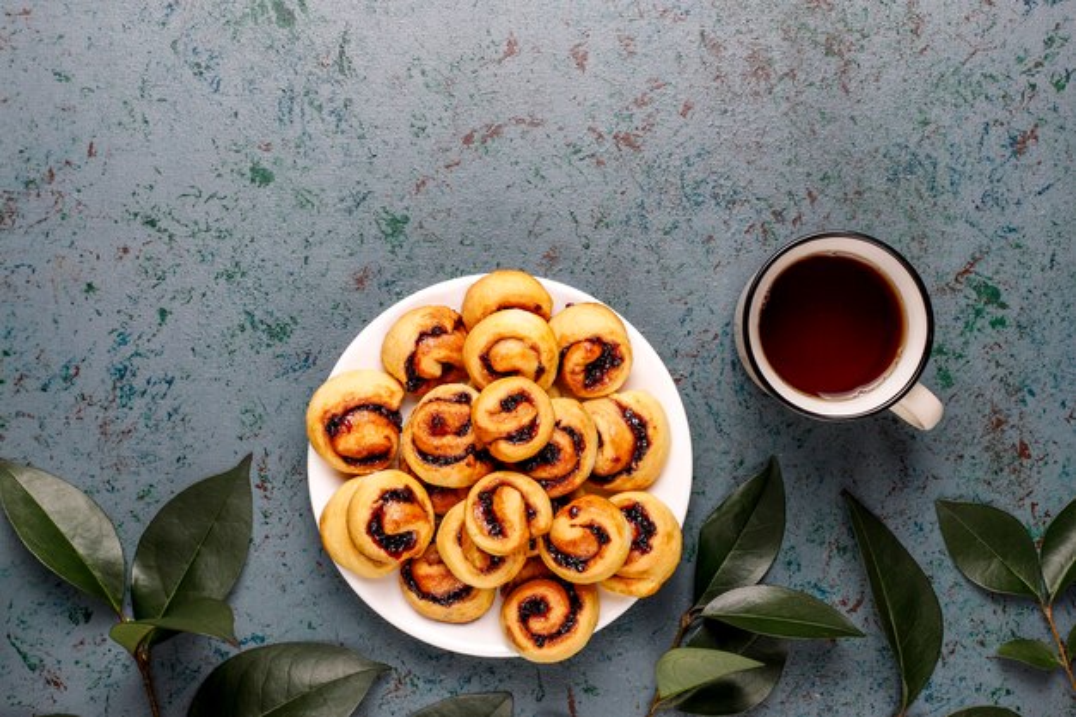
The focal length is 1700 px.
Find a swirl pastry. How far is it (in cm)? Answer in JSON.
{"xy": [356, 422], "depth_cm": 81.2}
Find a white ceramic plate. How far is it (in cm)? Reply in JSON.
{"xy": [489, 623], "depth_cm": 83.4}
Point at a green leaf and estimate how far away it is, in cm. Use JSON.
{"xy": [781, 614], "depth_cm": 83.6}
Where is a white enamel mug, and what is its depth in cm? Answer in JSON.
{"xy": [903, 367], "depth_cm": 83.3}
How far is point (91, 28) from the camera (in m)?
0.870
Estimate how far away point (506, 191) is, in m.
0.876
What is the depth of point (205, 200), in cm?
87.2
